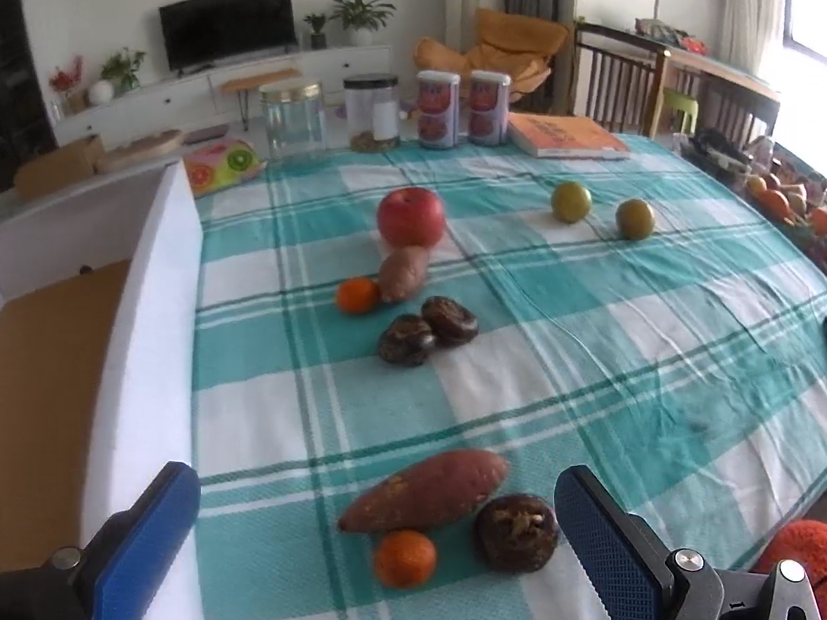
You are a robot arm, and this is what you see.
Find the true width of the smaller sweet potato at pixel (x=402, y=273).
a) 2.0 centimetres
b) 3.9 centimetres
b)

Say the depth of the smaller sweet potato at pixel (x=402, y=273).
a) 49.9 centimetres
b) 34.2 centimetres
b)

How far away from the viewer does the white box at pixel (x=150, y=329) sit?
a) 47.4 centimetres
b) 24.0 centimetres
b)

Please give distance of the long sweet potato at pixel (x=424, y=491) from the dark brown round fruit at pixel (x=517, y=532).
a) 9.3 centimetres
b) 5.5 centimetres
b)

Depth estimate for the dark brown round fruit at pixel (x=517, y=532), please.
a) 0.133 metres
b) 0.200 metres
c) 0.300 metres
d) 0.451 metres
b)

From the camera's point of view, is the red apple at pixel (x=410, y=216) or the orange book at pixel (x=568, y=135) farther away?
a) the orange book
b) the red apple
a)

